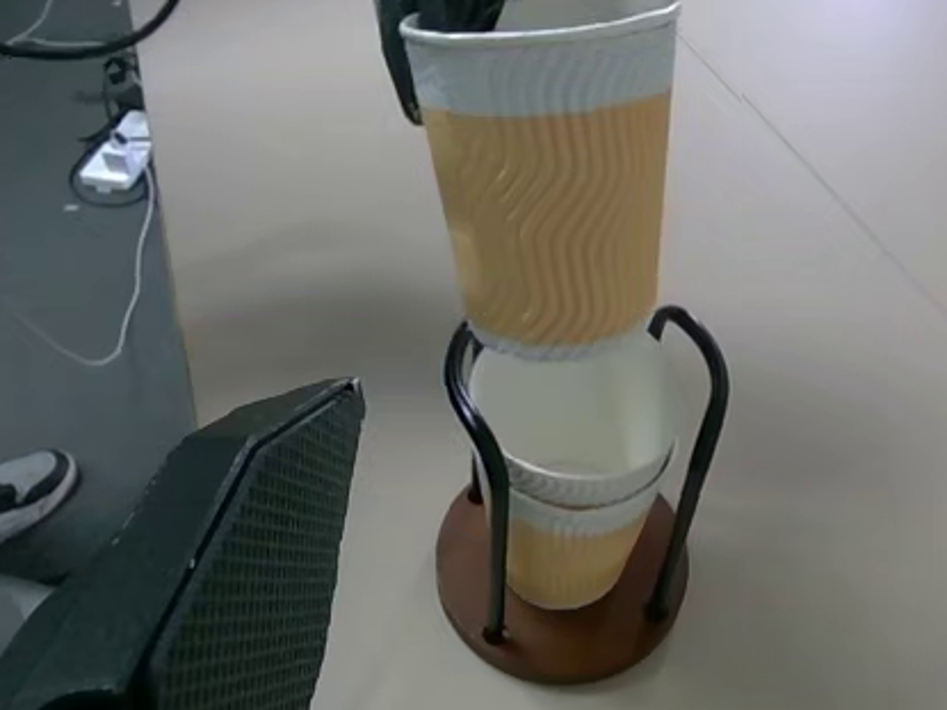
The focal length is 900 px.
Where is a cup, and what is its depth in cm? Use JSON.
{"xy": [546, 108], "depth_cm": 20.5}
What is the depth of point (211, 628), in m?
0.064
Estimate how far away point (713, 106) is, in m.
0.640
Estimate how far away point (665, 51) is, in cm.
21.3
